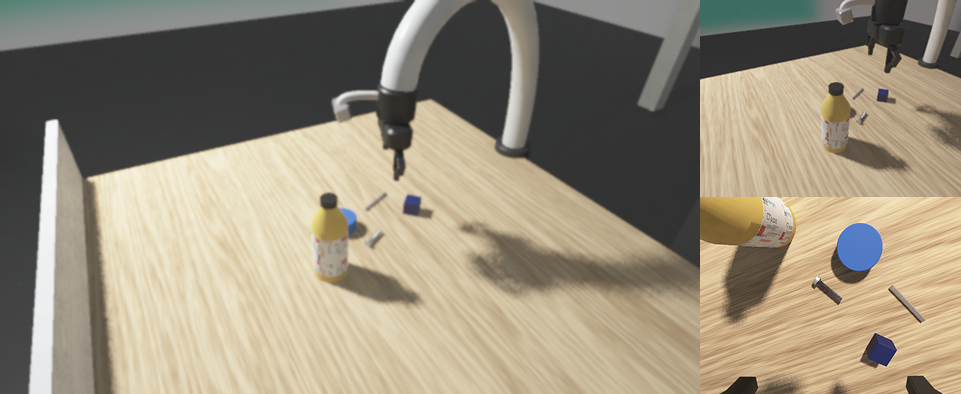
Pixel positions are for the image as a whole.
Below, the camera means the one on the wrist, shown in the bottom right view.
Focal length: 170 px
Which way should I jog the tool to line it up with the bolt located at <827, 288>, left or right? -> Left.
Which one's closer to the fingers, the bottle located at <744, 219> or the block located at <880, 350>? -> The bottle.
Figure out if the end effector must move up or down in its own image frame to point at the cylinder located at <859, 247>. -> Up.
